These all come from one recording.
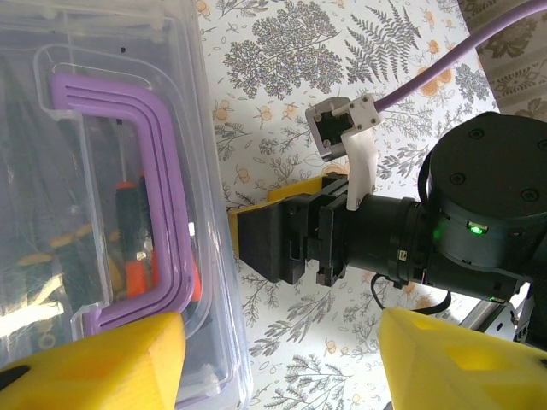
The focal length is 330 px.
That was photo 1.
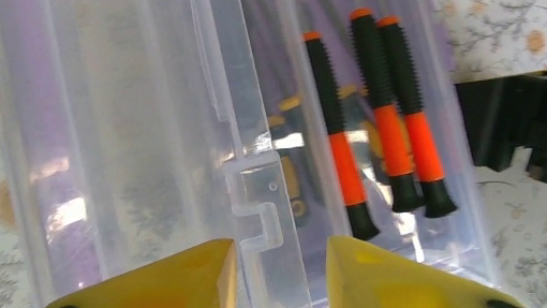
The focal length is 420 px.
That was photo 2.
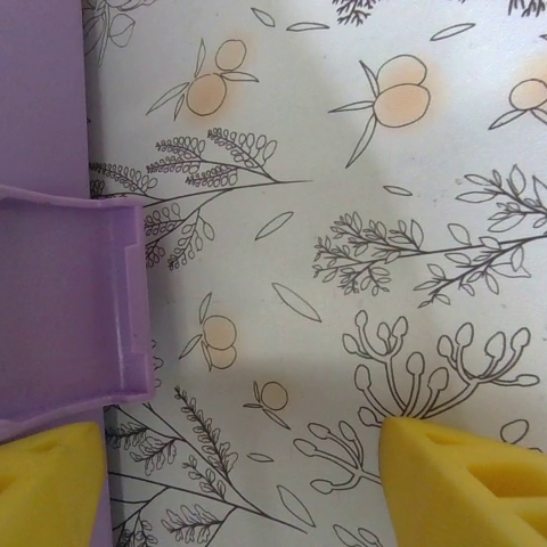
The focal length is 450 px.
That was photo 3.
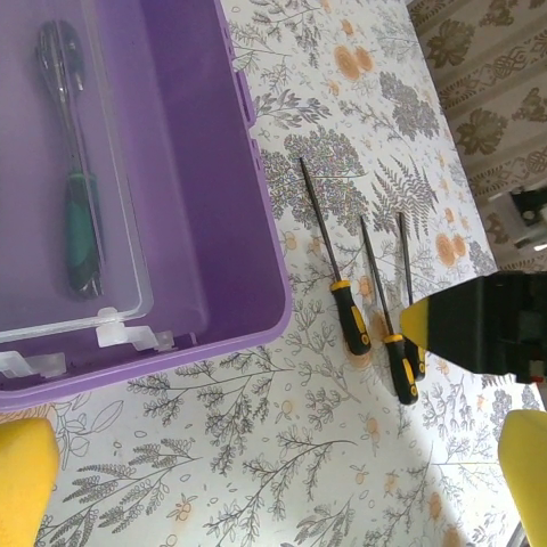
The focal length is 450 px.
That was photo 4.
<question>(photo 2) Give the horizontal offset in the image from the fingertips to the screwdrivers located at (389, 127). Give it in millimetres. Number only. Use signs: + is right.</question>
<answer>66</answer>
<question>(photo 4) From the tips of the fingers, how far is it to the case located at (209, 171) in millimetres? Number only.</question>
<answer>200</answer>
